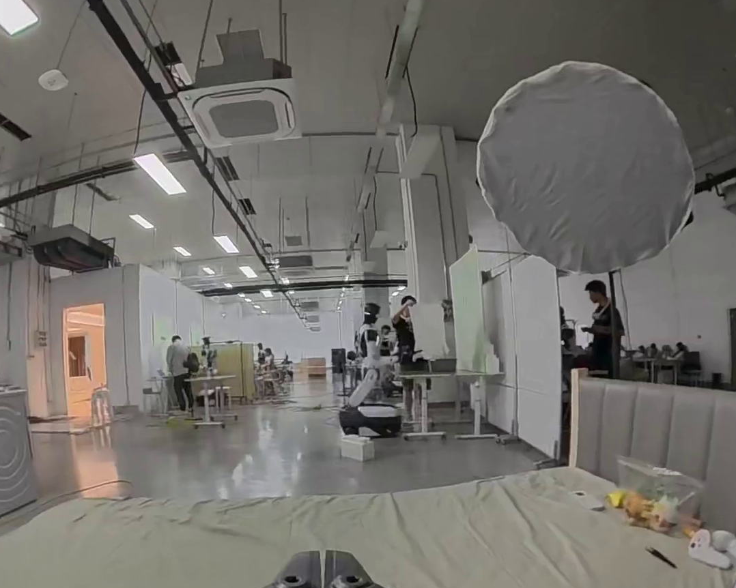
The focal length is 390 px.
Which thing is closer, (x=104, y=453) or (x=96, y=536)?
(x=96, y=536)

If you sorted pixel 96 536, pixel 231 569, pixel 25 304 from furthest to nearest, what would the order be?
pixel 25 304 → pixel 96 536 → pixel 231 569

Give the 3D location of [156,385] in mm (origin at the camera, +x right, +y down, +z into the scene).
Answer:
(-4059, 1620, 6580)

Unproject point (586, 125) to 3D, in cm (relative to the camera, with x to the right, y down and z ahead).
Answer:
(76.4, -62.7, 118.5)

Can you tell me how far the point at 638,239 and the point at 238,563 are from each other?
67.12 inches

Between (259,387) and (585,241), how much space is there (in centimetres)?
669.2

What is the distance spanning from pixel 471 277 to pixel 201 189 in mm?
5493

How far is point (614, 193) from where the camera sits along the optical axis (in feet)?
4.151

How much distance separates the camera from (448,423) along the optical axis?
4822 mm

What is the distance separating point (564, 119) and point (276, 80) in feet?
8.669

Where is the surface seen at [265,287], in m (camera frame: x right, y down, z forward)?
(-2.057, -0.169, 7.717)

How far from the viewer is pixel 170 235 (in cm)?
784.0

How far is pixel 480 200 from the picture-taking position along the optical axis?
7125 millimetres

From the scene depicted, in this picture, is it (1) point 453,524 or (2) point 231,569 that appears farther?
(1) point 453,524

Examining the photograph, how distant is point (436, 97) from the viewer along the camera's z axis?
6.164m

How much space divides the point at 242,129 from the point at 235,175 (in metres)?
4.729

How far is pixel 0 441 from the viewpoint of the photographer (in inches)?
64.03

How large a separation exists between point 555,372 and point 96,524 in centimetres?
314.9

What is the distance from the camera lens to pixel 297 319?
7776 mm

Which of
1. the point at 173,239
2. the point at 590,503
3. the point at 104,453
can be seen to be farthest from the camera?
the point at 173,239

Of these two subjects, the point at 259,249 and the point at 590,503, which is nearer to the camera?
the point at 590,503

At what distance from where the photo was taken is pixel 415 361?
180.60 inches

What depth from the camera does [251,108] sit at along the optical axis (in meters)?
3.357
